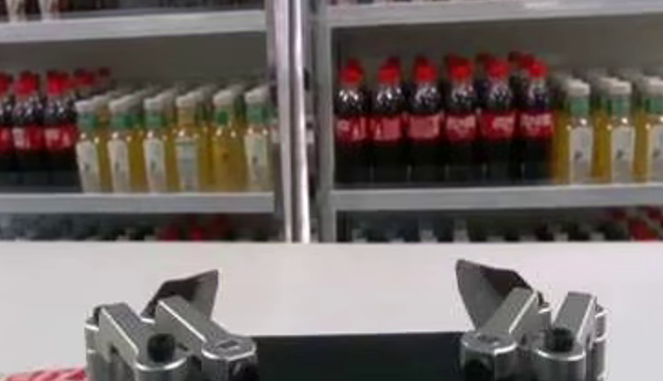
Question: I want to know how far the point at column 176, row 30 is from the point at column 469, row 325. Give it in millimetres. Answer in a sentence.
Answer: In the real scene, the point at column 176, row 30 and the point at column 469, row 325 are separated by 916 mm, point to point.

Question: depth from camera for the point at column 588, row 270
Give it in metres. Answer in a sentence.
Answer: In camera coordinates, the point at column 588, row 270 has a depth of 0.577 m.

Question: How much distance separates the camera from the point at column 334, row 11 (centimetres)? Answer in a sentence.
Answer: The depth of the point at column 334, row 11 is 112.8 cm.

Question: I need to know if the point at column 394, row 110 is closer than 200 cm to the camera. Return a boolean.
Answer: true

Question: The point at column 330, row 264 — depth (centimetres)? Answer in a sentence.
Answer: In camera coordinates, the point at column 330, row 264 has a depth of 61.5 cm.

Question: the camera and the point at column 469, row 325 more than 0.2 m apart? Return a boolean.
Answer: true

